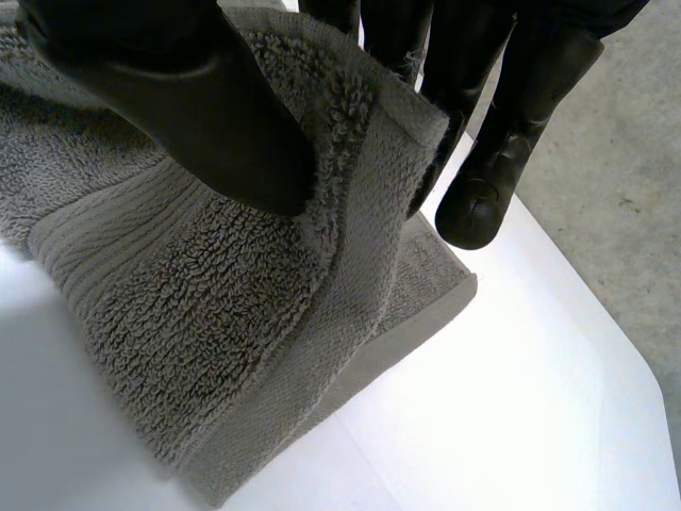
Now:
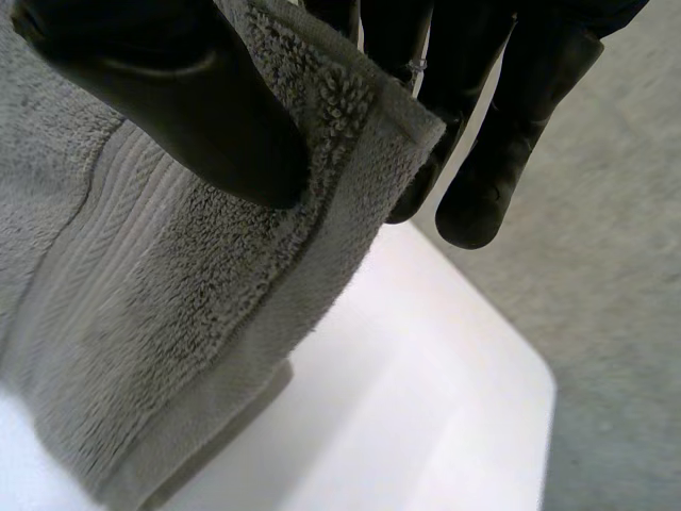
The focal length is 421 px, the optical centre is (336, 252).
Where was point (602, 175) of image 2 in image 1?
out of view
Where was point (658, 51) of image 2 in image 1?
out of view
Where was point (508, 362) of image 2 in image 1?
[622, 361]
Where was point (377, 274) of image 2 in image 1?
[506, 249]
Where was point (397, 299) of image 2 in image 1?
[527, 280]
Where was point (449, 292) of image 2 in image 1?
[563, 278]
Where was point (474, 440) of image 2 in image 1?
[617, 445]
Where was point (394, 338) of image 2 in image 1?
[534, 322]
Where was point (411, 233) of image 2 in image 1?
[521, 209]
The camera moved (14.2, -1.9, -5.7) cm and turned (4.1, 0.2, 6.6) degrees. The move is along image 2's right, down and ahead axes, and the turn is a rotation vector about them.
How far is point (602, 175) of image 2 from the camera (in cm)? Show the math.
In image 1: out of view, so can't triangulate
Depth ≈ 54.7 cm
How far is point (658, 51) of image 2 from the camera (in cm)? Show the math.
In image 1: out of view, so can't triangulate
Depth ≈ 48.5 cm
